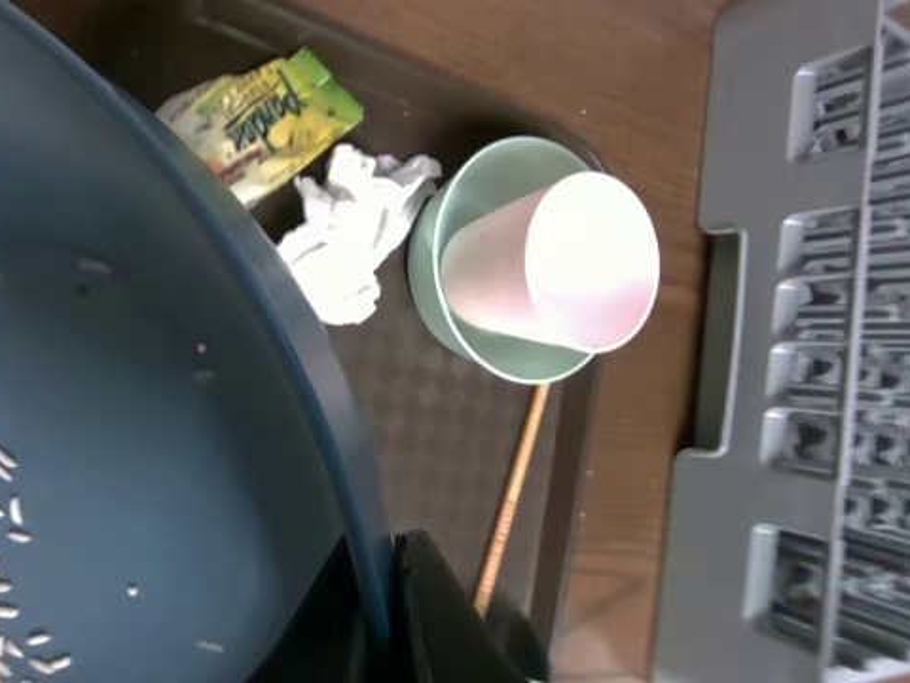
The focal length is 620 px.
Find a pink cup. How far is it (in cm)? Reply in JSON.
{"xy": [552, 264], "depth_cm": 25.6}
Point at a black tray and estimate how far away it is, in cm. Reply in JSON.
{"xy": [442, 410], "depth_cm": 33.1}
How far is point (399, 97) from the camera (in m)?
0.316
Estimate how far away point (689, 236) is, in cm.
42.1
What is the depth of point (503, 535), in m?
0.346
